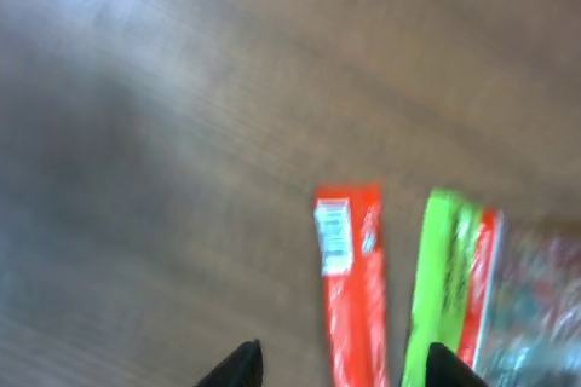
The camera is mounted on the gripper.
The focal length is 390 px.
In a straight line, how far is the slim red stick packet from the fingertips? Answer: 109 mm
